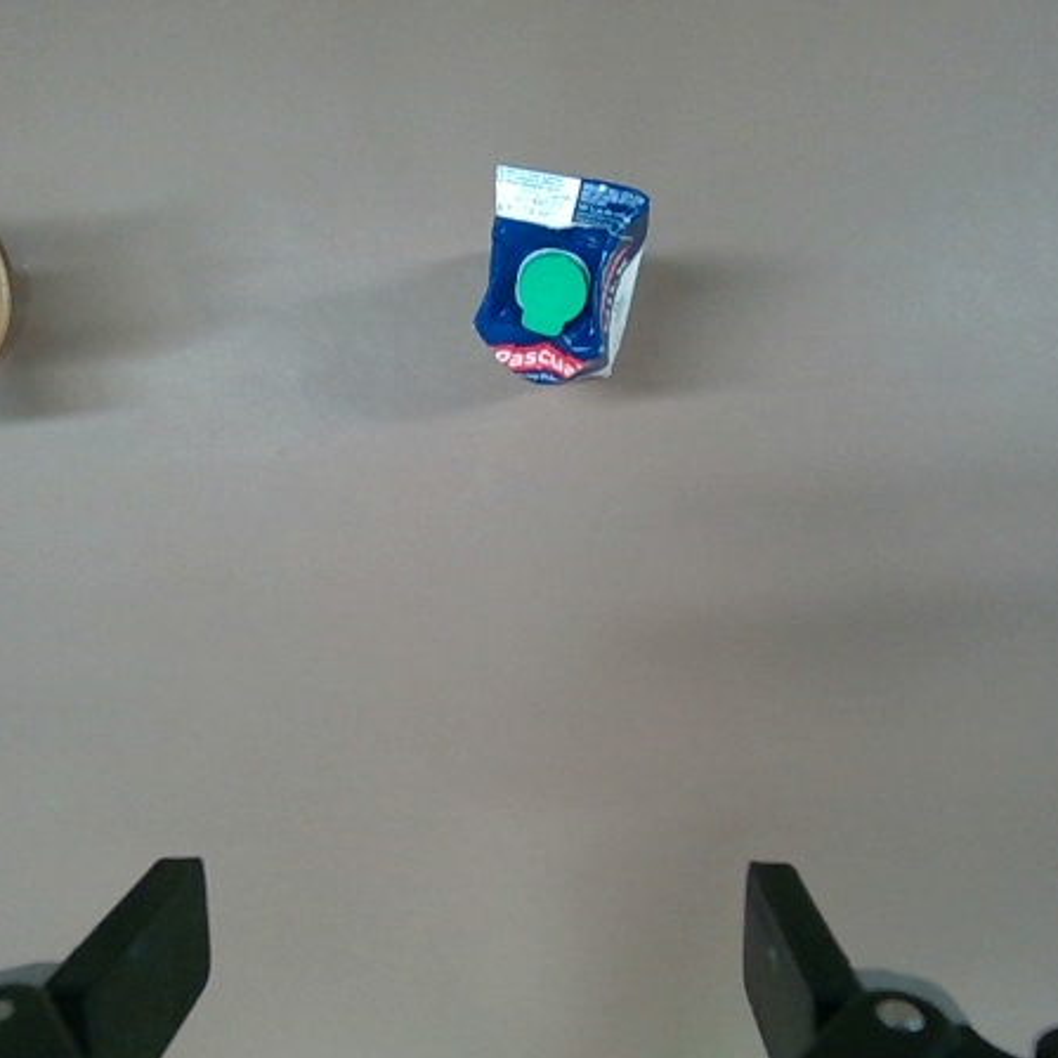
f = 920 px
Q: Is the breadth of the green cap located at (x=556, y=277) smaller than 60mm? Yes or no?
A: yes
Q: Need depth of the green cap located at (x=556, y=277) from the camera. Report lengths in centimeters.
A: 40.5cm
